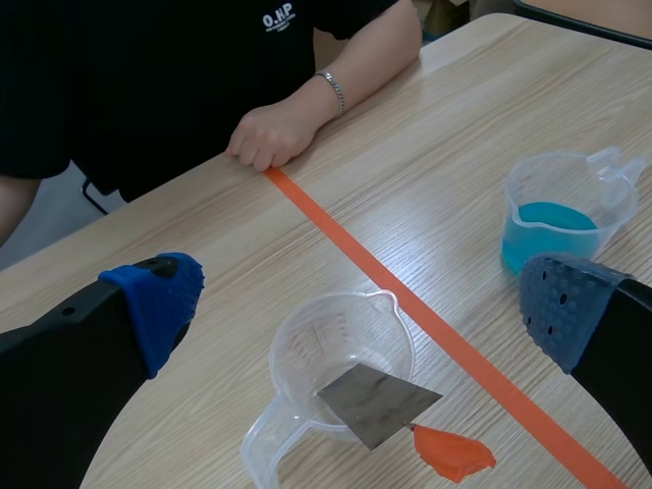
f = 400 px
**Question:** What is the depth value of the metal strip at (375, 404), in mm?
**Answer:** about 235 mm

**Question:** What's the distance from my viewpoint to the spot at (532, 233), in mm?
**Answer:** about 308 mm

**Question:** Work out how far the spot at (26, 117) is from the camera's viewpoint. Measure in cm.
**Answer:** about 41.8 cm

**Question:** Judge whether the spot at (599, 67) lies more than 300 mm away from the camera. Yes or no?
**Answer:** yes

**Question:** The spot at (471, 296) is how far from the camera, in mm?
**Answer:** about 364 mm

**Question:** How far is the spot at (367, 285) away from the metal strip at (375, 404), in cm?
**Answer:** about 16.6 cm

